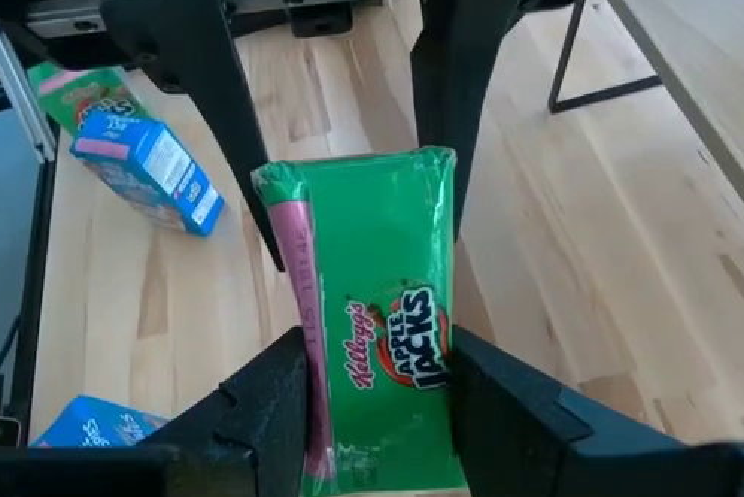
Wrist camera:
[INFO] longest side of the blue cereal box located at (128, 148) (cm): 13.6
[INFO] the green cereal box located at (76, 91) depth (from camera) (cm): 42.9
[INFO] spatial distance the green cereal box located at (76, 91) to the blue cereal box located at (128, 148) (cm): 12.1
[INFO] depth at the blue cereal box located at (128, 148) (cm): 36.2
